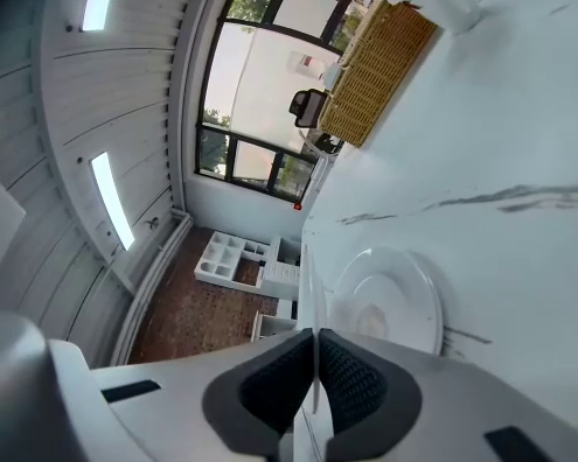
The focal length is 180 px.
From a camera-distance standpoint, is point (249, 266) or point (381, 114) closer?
point (381, 114)

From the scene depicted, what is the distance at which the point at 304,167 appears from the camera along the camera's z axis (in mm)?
3127

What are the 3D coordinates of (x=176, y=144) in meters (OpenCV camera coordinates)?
(-1.890, -1.444, 2.630)

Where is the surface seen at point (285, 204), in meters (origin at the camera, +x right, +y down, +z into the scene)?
(-0.072, -0.509, 3.416)

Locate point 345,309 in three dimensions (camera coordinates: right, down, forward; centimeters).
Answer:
(6.8, 9.9, 19.9)

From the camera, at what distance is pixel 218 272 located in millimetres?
3074

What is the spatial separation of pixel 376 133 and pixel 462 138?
0.628 ft

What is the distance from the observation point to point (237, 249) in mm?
3535

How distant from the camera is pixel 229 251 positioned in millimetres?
3443

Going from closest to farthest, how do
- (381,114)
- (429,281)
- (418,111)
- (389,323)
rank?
(429,281) → (389,323) → (418,111) → (381,114)

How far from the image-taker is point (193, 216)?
3738 millimetres

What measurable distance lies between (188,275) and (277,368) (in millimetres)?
3613

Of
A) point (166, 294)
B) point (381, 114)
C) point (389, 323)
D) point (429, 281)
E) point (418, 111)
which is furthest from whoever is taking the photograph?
point (166, 294)

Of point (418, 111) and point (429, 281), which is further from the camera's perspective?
point (418, 111)

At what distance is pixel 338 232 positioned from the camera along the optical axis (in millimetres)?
313

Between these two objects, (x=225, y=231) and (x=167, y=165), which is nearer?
(x=167, y=165)

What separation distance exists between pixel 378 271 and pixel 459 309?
92 millimetres

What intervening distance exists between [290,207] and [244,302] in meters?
1.97

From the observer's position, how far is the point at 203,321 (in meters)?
2.61

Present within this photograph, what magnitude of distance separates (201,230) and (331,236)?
13.187 feet

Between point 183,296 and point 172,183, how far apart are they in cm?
208.5

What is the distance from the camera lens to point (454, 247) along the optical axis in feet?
0.30

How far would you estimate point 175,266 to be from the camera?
10.215 ft
